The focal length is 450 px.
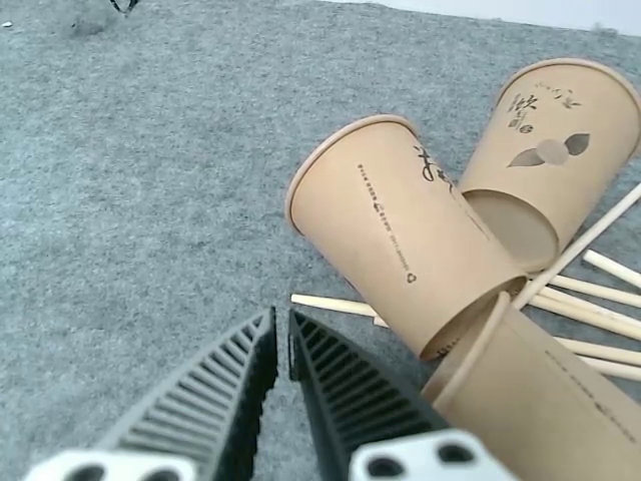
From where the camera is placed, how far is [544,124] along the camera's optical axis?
20.2 centimetres

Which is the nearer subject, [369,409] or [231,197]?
[369,409]

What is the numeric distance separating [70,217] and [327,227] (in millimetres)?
156

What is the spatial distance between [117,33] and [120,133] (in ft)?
0.443

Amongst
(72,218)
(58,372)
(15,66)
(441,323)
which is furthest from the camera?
(15,66)

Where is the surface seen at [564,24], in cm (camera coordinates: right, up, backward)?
(20.4, 18.0, -37.7)

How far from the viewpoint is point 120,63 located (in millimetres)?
347

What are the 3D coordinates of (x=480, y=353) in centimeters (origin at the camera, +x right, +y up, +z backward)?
(4.7, -3.3, -13.2)

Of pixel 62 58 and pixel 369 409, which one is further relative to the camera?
pixel 62 58

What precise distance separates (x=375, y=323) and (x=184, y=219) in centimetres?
11.9

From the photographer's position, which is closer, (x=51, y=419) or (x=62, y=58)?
(x=51, y=419)

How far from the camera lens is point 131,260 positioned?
0.234m

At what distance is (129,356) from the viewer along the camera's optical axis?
7.96 inches

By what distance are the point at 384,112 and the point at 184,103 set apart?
0.454ft

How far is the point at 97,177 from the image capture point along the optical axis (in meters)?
0.271

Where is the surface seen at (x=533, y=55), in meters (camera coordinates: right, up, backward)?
(0.166, 0.143, -0.352)

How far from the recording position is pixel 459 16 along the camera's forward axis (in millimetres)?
388

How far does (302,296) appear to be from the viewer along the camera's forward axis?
0.719ft

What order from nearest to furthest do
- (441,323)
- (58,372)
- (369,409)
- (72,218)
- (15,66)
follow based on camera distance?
1. (369,409)
2. (441,323)
3. (58,372)
4. (72,218)
5. (15,66)

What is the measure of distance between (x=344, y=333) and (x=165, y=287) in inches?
3.58

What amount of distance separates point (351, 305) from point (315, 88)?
17.9cm

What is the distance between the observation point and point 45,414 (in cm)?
18.6

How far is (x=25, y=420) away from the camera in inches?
7.29
